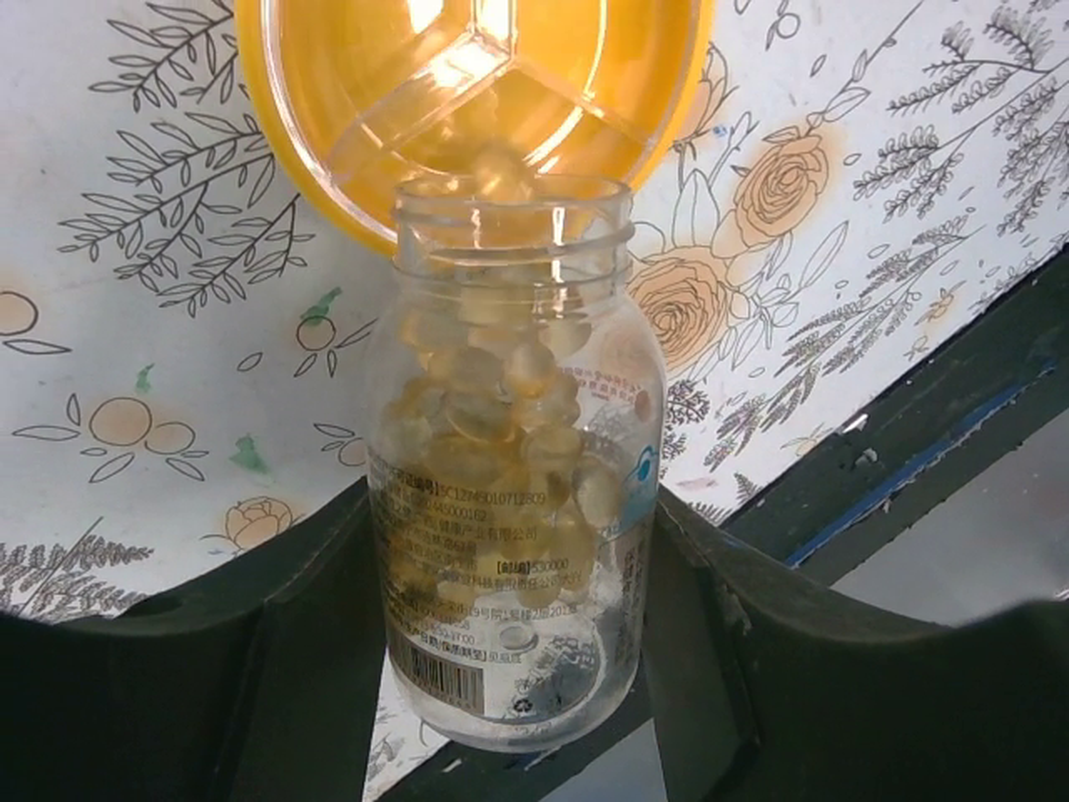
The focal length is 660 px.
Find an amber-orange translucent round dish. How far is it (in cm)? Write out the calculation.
Position in the image: (376, 92)
Edge pixels: (263, 126), (678, 126)
Size in pixels = 678 − 263 = 415 px
Real size ≈ 6.9 cm
Depth = focal length × real size ÷ size in pixels = 660 × 6.9 ÷ 415 = 11.0 cm
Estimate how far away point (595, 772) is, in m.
0.404
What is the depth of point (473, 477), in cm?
9.5
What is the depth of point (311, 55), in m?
0.093
